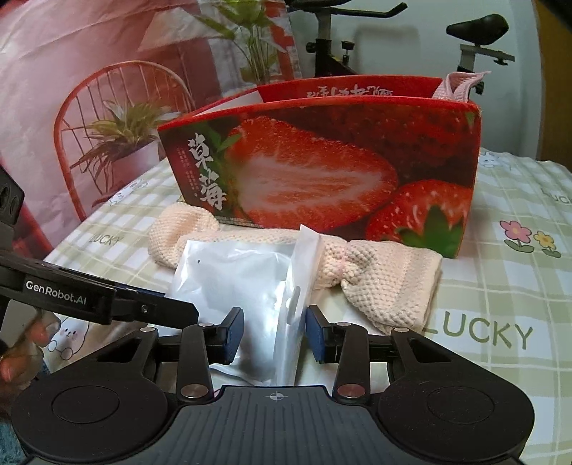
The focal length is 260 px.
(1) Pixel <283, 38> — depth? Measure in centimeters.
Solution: ~78.0 cm
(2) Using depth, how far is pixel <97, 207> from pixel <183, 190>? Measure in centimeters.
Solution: ~44.5 cm
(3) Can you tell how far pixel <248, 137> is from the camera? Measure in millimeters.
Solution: ~214 mm
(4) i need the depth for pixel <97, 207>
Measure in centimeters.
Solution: ~57.9 cm
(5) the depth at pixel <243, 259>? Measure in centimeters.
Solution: ~17.7 cm
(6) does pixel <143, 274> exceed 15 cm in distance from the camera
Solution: Yes
